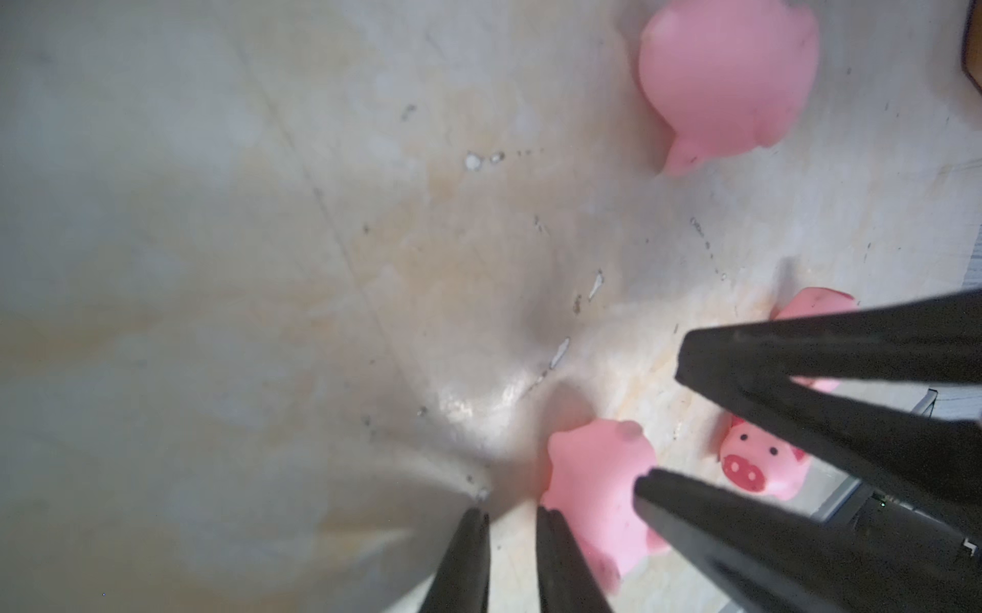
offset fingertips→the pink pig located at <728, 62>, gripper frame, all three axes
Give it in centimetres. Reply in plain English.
5.0 centimetres to the right, 10.1 centimetres up and 2.9 centimetres forward to reach the pink pig located at <728, 62>.
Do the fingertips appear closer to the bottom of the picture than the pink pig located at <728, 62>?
Yes.
